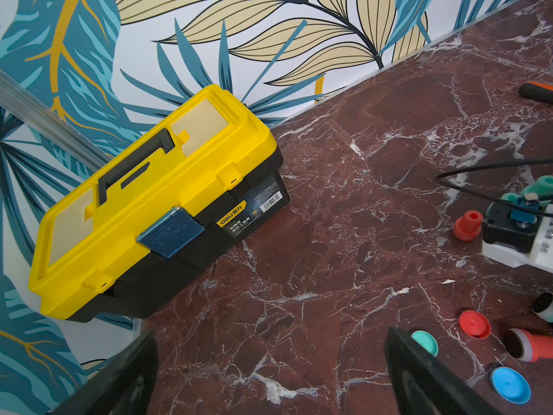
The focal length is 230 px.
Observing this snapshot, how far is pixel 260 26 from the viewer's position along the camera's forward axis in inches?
17.05

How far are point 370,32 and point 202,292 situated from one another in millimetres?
587

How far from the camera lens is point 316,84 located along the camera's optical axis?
0.539m

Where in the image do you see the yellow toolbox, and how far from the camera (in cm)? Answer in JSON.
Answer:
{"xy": [155, 201], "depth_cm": 27.9}

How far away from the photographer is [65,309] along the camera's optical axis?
28.4 cm

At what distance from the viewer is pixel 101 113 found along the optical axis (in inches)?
18.45

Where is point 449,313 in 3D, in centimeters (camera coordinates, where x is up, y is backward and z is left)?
(-11.5, -27.4, -20.0)

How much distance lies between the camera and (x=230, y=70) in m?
0.472

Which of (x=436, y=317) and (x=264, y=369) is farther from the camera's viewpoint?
(x=264, y=369)

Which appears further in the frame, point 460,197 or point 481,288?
point 460,197

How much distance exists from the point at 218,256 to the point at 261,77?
0.360 meters

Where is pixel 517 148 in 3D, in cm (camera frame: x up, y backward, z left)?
(7.9, -33.8, -34.4)

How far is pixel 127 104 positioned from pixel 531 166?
0.683 m

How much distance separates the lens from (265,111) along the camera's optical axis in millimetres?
552

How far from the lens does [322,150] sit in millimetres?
460

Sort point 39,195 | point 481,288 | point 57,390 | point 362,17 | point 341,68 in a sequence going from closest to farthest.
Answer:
point 481,288, point 57,390, point 39,195, point 362,17, point 341,68

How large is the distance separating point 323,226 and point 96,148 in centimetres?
52.0

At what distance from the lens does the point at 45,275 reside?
0.279m
